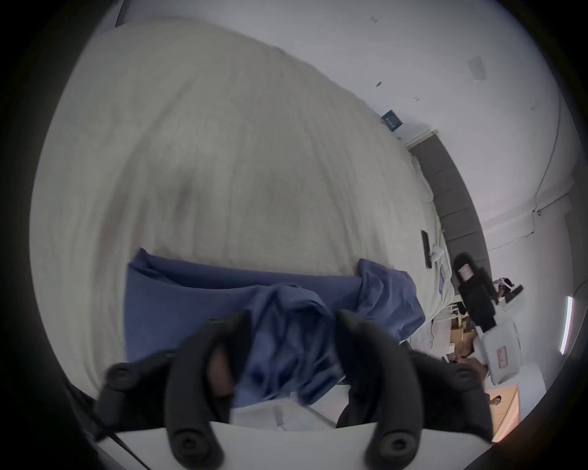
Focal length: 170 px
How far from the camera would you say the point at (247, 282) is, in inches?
6.4in
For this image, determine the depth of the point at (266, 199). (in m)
0.213m
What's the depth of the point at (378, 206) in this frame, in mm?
397mm
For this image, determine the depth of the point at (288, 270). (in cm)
20.5cm
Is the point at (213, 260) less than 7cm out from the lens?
no
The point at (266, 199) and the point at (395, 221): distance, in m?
0.396m
